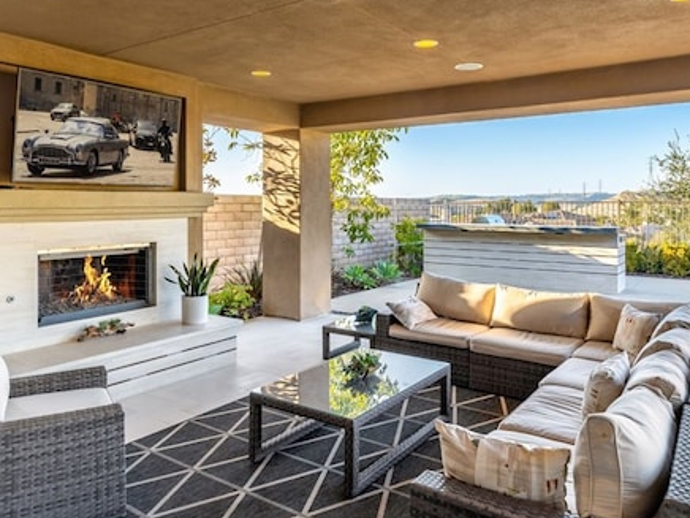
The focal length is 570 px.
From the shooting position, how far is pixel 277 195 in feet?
24.9

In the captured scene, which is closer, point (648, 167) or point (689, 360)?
point (689, 360)

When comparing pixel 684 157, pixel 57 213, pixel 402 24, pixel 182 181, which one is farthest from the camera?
pixel 684 157

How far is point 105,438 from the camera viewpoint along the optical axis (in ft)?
9.06

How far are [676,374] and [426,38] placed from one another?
299 centimetres

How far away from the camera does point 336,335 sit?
231 inches

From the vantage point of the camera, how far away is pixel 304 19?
3.87 metres

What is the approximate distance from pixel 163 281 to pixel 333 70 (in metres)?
2.68

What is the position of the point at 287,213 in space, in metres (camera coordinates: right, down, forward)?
(-0.76, -0.61, 7.48)

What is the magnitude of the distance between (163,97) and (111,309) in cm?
208

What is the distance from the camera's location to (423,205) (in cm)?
1218

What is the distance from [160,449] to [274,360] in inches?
80.5

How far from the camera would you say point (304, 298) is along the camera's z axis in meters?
7.48

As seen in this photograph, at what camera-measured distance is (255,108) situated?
264 inches

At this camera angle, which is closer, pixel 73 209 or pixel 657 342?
pixel 657 342

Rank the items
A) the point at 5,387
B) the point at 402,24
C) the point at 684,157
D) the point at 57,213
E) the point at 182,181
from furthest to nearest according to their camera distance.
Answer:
the point at 684,157 → the point at 182,181 → the point at 57,213 → the point at 402,24 → the point at 5,387

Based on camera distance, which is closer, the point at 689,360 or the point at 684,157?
the point at 689,360

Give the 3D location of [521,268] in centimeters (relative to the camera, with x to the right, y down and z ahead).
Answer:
(266, 14, 848)

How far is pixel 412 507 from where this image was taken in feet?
6.77

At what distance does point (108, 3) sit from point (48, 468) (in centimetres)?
274

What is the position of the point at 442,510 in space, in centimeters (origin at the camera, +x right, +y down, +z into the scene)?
(34, 87, 199)

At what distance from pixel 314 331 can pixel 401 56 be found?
133 inches

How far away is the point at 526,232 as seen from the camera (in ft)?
27.4
